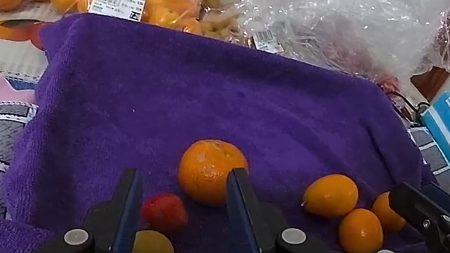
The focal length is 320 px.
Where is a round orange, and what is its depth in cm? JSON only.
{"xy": [213, 171], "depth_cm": 17.1}
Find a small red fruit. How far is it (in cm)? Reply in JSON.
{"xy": [165, 213], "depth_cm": 15.0}
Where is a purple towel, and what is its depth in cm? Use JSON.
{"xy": [189, 94], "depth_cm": 26.0}
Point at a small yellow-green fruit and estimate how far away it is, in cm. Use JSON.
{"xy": [152, 249], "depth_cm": 13.4}
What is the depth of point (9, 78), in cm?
21.4
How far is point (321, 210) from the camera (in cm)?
18.9
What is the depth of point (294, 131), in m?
0.263
